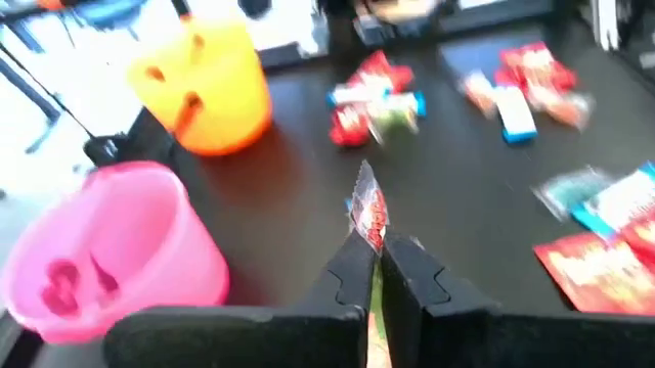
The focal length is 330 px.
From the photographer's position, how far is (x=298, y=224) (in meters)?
0.373

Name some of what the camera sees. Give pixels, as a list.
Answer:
- red candy (369,213)

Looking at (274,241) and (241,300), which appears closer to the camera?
(241,300)

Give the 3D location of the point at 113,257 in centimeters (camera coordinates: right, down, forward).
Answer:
(-22.5, 7.2, 34.0)

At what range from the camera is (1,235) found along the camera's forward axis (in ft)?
5.843

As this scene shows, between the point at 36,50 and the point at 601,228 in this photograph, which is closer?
the point at 601,228

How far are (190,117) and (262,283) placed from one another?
0.704 ft

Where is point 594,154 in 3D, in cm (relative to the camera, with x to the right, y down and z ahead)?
(28.2, -3.5, 35.1)

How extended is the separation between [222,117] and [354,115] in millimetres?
169

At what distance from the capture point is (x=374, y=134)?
436 mm

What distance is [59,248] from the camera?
294 mm

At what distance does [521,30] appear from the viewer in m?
0.522

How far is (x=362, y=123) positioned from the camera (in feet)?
1.415

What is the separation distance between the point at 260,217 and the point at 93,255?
0.169 meters

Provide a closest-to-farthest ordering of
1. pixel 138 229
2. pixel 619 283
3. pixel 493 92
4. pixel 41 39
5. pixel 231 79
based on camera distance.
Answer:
pixel 619 283
pixel 138 229
pixel 231 79
pixel 493 92
pixel 41 39

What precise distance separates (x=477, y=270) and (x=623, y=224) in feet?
0.441

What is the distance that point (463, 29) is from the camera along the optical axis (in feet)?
1.773

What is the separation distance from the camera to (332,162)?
1.396ft
